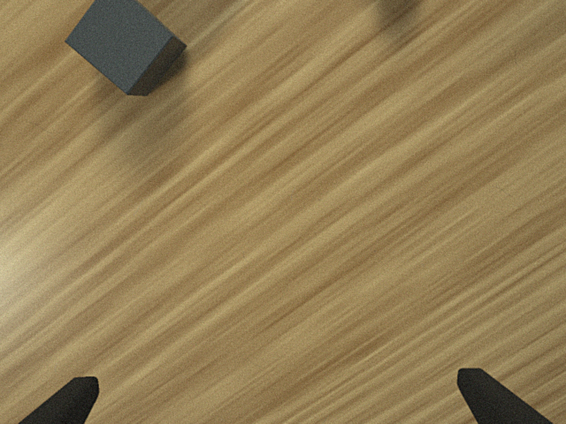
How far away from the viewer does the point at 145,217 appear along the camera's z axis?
0.201 meters

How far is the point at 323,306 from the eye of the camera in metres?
0.218

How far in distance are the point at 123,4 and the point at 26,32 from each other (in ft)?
0.194

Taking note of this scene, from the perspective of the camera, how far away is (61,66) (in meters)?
0.182

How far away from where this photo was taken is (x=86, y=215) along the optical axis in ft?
0.657

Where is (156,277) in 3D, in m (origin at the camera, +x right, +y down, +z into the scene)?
(-0.064, 0.033, 0.210)

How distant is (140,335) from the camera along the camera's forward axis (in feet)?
0.714

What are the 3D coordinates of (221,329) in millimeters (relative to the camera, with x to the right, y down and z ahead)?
(-33, 62, 219)

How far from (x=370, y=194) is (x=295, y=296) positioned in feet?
0.214

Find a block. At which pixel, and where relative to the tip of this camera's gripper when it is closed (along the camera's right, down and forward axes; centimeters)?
(126, 44), offset (-5.8, -9.9, 6.5)

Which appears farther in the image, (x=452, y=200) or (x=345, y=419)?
(x=345, y=419)

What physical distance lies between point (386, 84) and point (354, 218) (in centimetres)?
6.5

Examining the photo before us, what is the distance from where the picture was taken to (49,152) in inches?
7.55

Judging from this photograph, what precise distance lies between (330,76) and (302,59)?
0.015m

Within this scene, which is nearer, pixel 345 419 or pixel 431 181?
pixel 431 181

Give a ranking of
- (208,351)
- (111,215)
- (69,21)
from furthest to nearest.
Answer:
(208,351) > (111,215) > (69,21)

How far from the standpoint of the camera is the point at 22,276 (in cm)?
20.7

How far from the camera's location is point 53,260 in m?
0.205
